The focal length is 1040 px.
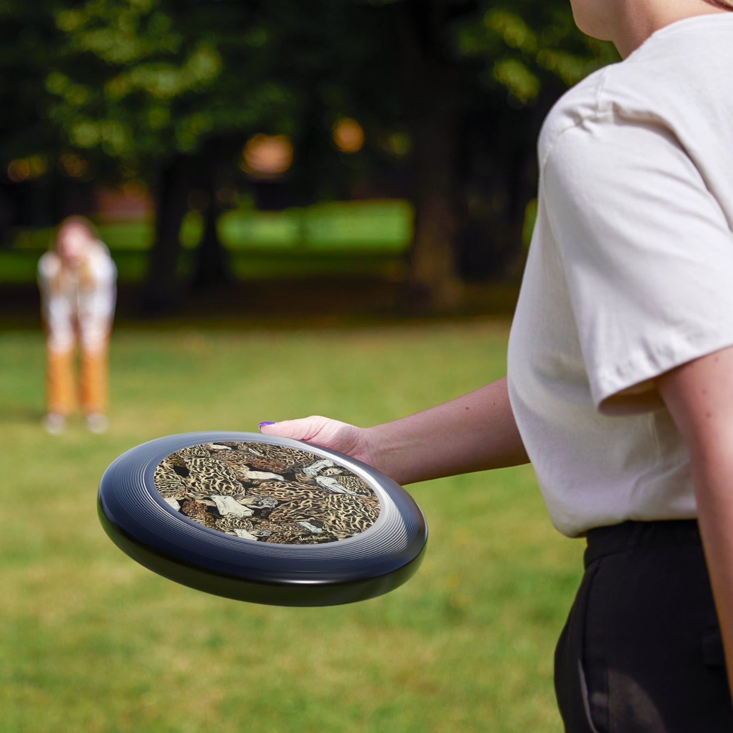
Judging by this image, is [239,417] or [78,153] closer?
[239,417]

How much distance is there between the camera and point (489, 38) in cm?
1647

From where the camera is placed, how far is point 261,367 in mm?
14684

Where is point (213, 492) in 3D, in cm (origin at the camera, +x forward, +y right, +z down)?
(155, -23, 19)

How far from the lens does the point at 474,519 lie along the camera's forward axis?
717cm

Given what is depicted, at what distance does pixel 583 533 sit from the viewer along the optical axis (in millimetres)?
1367

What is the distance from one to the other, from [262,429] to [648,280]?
0.93 metres

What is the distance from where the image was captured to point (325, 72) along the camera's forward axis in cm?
1977

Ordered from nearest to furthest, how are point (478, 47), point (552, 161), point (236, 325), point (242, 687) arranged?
point (552, 161)
point (242, 687)
point (478, 47)
point (236, 325)

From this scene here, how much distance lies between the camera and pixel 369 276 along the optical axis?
33107 millimetres

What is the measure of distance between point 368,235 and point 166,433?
6151 cm

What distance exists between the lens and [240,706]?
443 cm

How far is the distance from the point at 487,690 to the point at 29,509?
4.09 m

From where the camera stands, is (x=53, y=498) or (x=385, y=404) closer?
(x=53, y=498)

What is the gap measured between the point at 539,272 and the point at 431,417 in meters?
0.53

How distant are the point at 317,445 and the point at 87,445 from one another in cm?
816

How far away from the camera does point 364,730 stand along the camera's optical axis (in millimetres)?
4225

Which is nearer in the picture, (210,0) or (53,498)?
(53,498)

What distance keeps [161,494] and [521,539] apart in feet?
17.9

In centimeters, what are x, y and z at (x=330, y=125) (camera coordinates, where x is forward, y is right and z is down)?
(2254, -78, -522)

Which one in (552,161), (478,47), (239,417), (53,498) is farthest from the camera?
(478,47)

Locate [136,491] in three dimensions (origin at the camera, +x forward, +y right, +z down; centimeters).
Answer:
(149, -33, 18)

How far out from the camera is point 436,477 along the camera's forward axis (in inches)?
69.0
